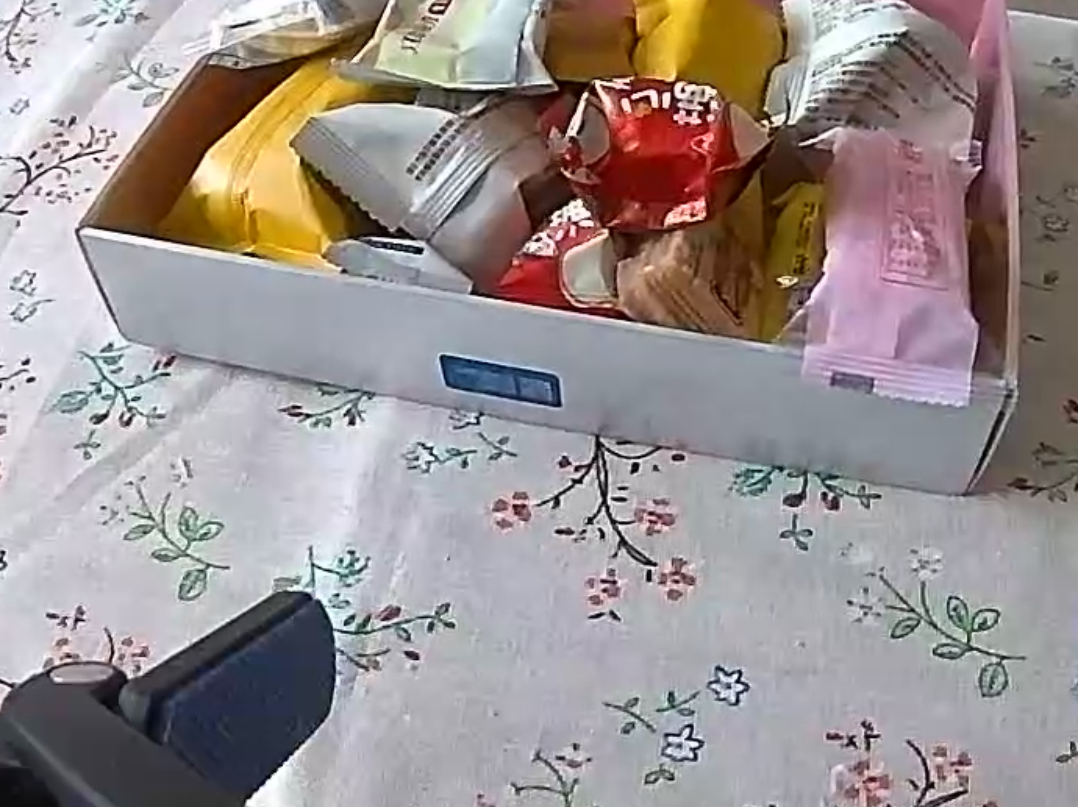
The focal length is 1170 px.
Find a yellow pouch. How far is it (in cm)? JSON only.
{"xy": [264, 191], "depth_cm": 30.4}
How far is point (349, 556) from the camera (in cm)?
27.9
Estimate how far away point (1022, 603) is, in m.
0.28
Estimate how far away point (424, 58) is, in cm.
31.1
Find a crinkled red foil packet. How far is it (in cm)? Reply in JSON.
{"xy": [656, 150], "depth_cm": 28.7}
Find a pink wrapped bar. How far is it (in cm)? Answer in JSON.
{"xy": [900, 269], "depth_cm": 27.1}
